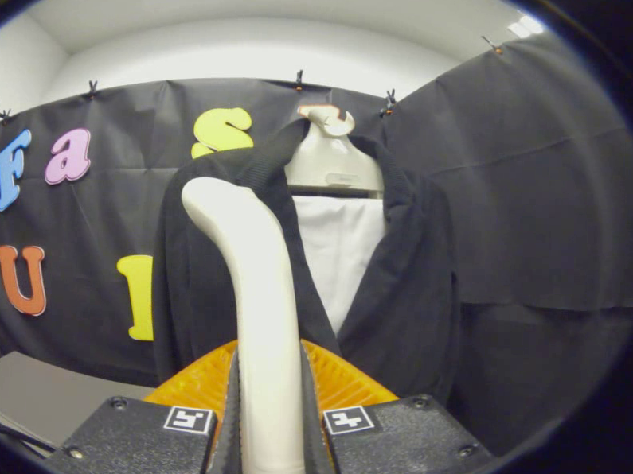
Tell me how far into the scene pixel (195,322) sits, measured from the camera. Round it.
approx. 23 centimeters
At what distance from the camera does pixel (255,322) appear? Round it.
approx. 11 centimeters
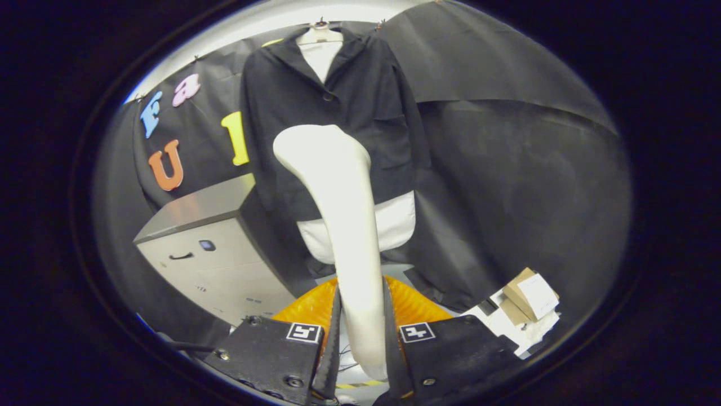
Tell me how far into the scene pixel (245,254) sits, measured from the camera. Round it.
approx. 34 centimeters
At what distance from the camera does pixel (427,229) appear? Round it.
approx. 104 centimeters
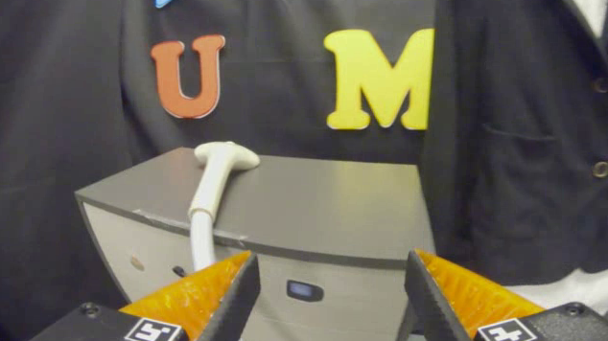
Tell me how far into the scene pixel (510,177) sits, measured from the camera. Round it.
approx. 31 centimeters
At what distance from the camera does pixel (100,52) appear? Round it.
approx. 88 centimeters
